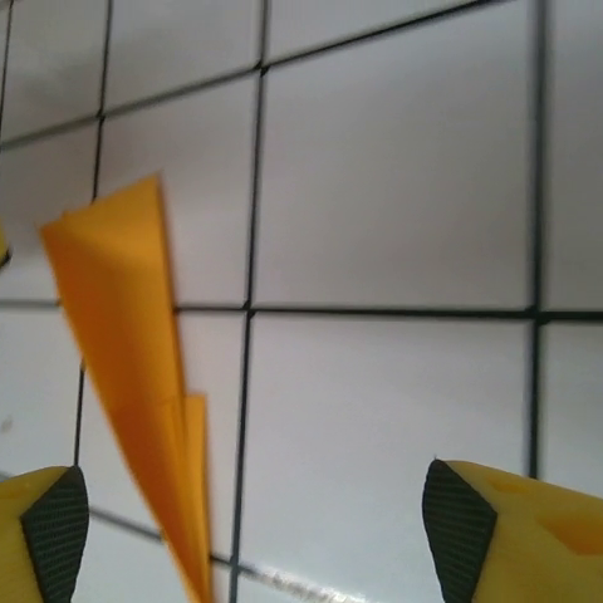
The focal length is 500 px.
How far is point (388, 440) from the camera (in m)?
0.164
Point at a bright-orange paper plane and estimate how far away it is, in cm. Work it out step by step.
Pixel: (107, 248)
Edge pixels: (98, 200), (172, 554)
Size in pixels = √((172 − 98)² + (554 − 200)²) = 362 px
Real size ≈ 16.9 cm
Depth = focal length × real size / size in pixels = 500 × 16.9 / 362 = 23.3 cm
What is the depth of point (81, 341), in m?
0.245
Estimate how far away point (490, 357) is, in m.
0.149
